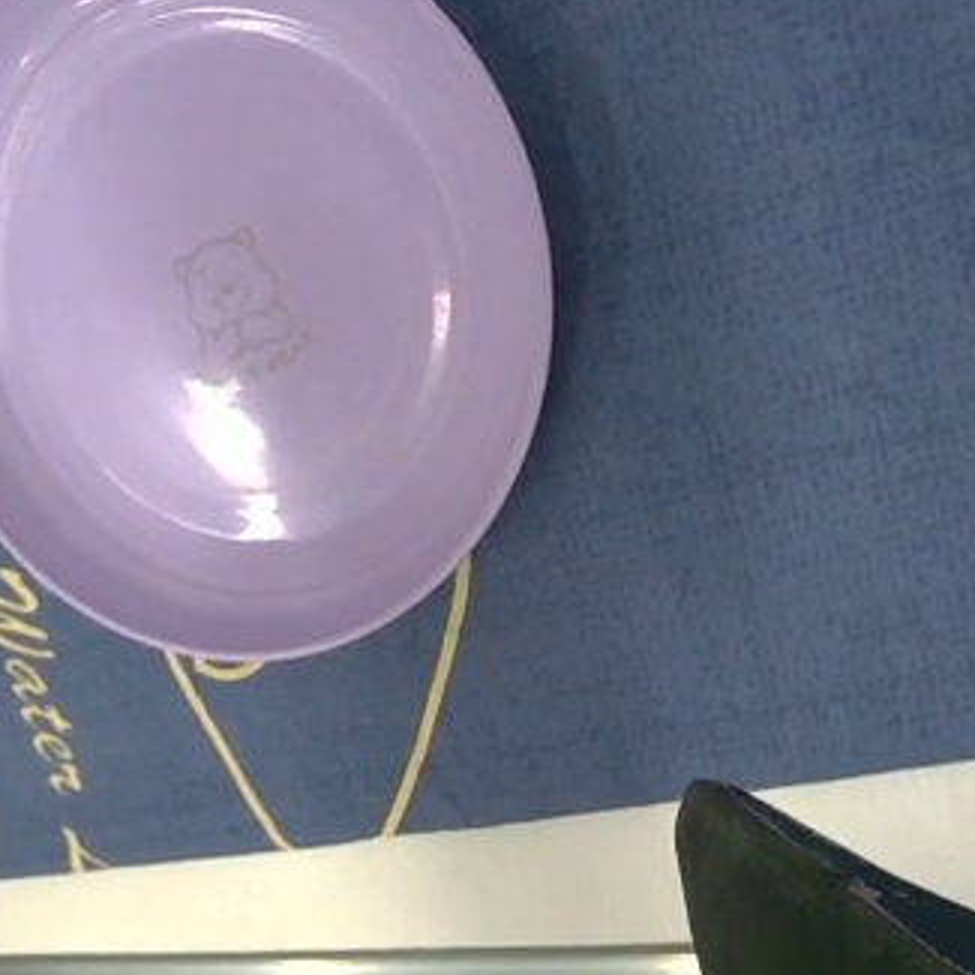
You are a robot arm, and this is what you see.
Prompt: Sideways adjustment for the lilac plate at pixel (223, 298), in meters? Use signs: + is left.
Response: +0.034

